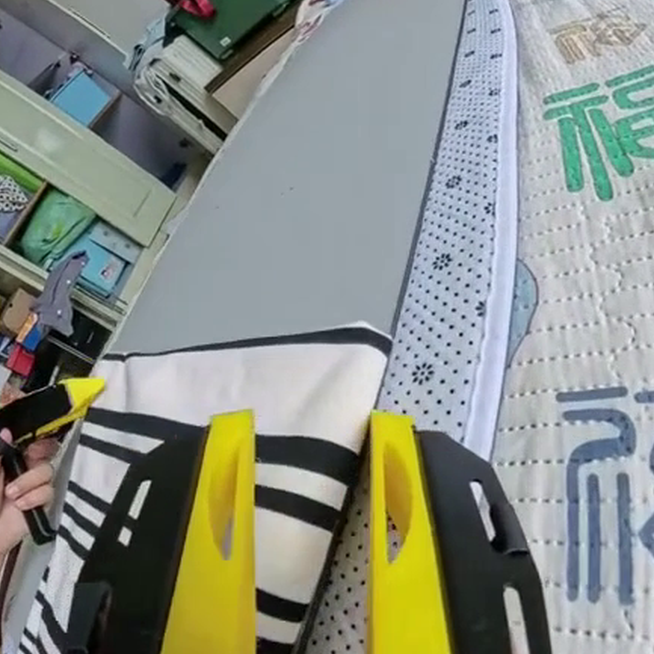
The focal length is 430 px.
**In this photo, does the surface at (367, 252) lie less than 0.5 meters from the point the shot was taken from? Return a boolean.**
True

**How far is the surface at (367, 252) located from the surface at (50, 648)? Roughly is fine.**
About 0.50 meters

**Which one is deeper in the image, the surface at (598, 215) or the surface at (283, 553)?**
The surface at (598, 215)

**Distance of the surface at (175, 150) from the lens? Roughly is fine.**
About 3.52 meters

